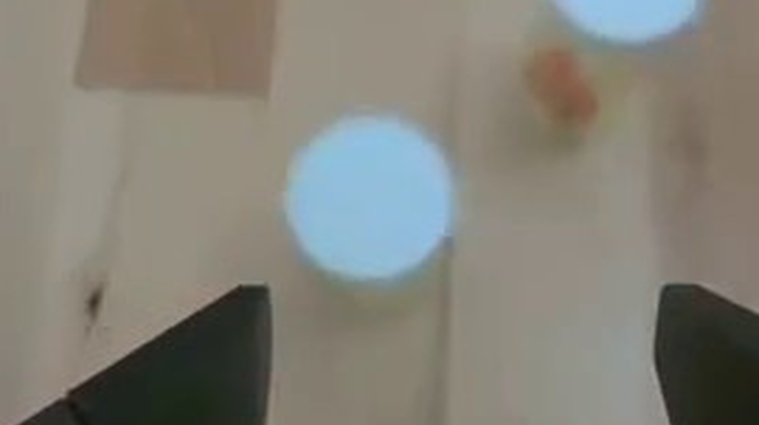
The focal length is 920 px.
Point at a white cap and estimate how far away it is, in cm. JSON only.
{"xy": [366, 198], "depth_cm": 14.4}
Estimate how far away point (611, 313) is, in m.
0.199
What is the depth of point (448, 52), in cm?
21.9
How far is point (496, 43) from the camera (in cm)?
21.9
